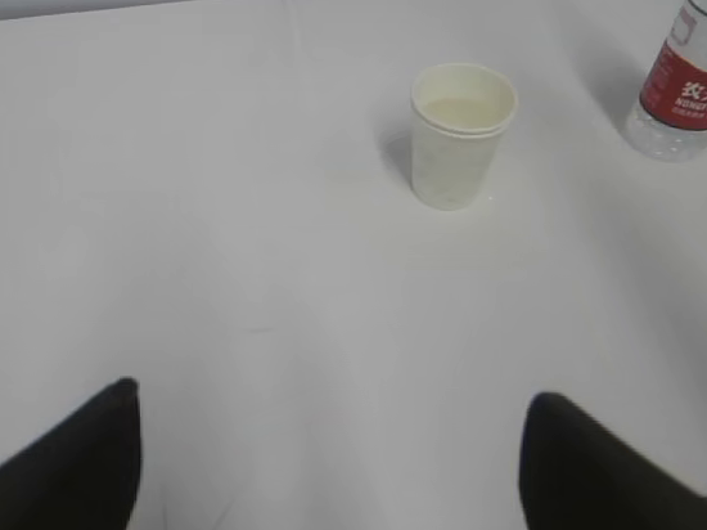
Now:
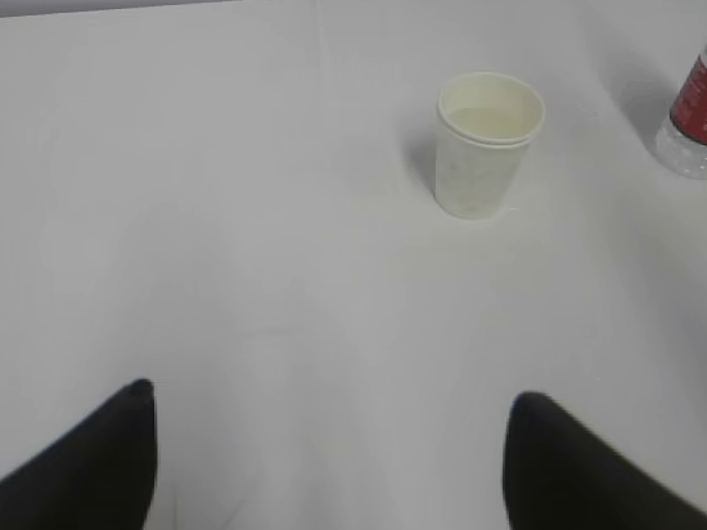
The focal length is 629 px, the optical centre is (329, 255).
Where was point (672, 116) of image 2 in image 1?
[642, 100]
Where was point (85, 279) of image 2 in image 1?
[64, 286]
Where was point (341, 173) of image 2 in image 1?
[318, 168]
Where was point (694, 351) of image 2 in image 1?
[672, 331]
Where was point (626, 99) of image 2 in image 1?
[597, 86]
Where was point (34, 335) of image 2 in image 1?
[14, 343]
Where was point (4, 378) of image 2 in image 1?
out of view
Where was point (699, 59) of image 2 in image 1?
[666, 43]
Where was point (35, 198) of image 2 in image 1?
[10, 206]
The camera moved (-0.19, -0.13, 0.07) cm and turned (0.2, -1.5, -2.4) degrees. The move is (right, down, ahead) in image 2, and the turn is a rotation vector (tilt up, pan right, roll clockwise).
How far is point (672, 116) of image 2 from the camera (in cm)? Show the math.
In image 1: (642, 100)
Lens distortion: small
Without the rotation = (642, 100) rotated by (-0.2, 1.5, 2.4) degrees = (669, 114)
Disparity in x = 669 - 672 = -3 px, too small to triangulate
Depth ≈ 48.6 cm
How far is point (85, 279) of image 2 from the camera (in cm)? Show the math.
In image 1: (64, 286)
Lens distortion: small
Without the rotation = (64, 286) rotated by (-0.2, 1.5, 2.4) degrees = (82, 277)
Disparity in x = 82 - 85 = -3 px, too small to triangulate
Depth ≈ 43.6 cm
